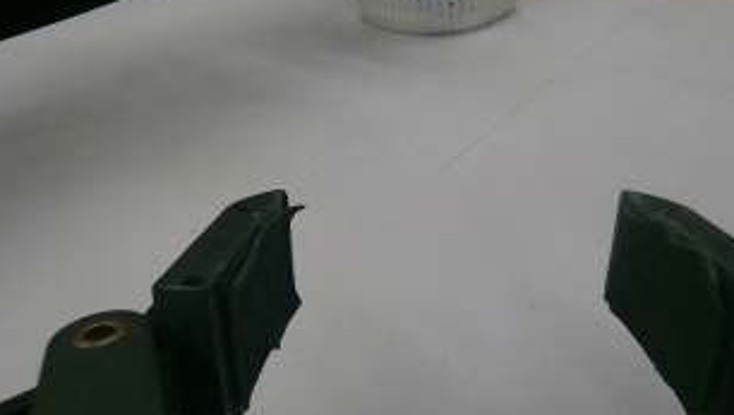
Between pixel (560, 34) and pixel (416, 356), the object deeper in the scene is pixel (560, 34).
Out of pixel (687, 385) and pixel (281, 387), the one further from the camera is pixel (281, 387).
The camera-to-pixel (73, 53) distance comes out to 455 mm.
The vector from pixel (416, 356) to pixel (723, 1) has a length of 325 mm.
